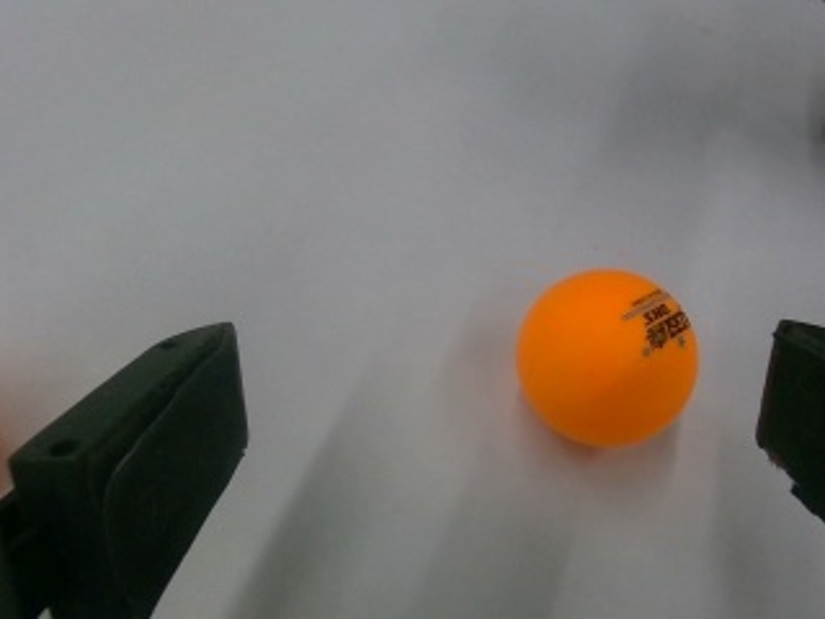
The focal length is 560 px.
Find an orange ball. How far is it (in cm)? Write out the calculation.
Pixel: (609, 344)
Endpoints: (519, 358), (697, 358)
Size in pixels = 697 - 519 = 178 px
Physical size: about 3.7 cm
Distance from the camera = focal length * physical size / size in pixels = 560 * 3.7 / 178 = 11.6 cm
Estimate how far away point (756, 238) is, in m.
0.20
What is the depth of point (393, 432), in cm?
13.7
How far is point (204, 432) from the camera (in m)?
0.08
